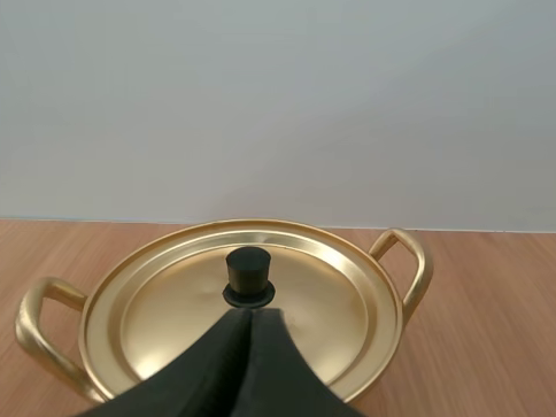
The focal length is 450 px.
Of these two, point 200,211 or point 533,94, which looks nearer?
point 533,94

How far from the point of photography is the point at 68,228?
0.45 meters

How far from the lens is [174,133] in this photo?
0.41 m

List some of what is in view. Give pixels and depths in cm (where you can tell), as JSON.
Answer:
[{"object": "flat golden lid", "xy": [324, 296], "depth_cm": 25.4}, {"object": "small black knob", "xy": [251, 272]}, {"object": "pale wooden counter", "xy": [548, 331], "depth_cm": 31.7}, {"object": "round golden metal pot", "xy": [381, 346], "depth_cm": 21.2}]

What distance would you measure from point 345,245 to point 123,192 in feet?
0.82

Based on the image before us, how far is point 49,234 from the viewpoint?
0.44 metres

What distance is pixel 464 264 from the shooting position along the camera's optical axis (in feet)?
1.28

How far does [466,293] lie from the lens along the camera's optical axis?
1.166 ft

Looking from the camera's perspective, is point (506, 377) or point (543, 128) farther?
point (543, 128)

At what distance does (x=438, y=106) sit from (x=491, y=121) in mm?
51

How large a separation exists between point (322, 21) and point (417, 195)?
0.605 ft

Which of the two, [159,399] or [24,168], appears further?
[24,168]

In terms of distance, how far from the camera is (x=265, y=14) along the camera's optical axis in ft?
1.17

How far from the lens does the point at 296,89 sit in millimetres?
384

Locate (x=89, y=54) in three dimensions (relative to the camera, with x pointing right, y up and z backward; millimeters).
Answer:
(-156, 128, -379)

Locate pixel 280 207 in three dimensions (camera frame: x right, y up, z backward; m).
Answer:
(0.003, 0.001, -0.442)

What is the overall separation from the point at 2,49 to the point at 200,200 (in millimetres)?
205

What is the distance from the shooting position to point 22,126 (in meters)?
0.41
